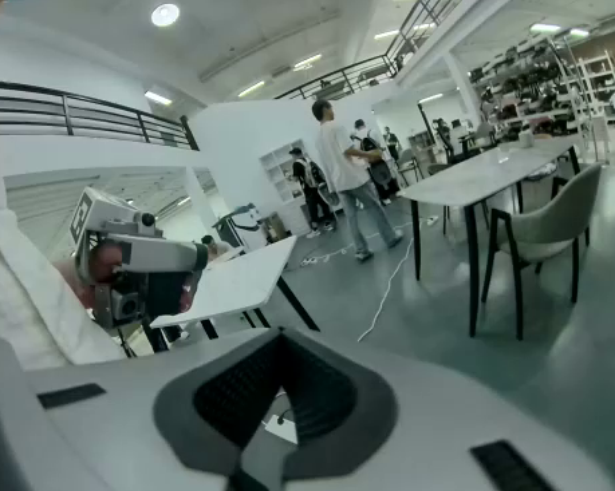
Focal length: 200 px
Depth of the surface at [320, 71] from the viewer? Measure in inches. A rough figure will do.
241
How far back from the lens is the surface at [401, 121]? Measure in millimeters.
5359
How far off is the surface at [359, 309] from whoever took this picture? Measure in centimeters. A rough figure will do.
149
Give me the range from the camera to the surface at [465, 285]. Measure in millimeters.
1183
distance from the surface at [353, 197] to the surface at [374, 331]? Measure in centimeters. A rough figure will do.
137
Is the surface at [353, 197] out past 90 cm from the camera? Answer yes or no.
Yes.
